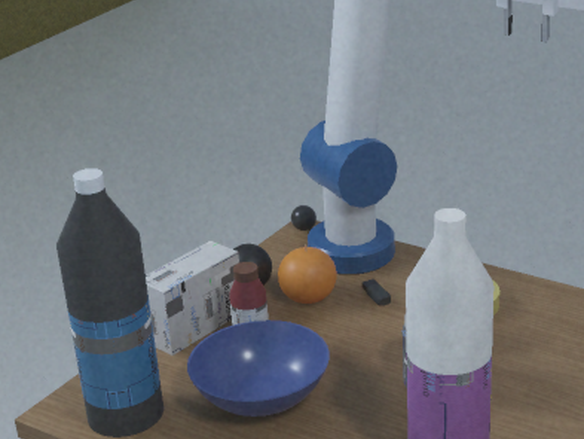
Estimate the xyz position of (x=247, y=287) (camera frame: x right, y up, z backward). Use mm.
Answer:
(-55, -85, -1356)

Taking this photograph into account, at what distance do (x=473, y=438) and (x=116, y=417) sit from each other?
41.2 cm

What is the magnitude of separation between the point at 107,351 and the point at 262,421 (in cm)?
19.8

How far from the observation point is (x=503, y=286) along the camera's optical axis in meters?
1.50

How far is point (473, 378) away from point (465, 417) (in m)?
0.05

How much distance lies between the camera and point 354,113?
4.855 feet

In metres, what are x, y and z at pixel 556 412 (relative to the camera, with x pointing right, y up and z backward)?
(0.309, -0.227, -1.245)

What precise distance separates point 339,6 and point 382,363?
474 mm

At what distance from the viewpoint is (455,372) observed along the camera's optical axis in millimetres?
1065

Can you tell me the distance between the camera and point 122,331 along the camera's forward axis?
3.969 ft

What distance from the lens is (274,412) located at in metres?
1.26

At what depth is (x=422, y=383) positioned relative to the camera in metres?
1.09

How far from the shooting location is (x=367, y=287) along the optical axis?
4.920ft

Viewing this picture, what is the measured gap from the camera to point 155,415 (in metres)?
1.28
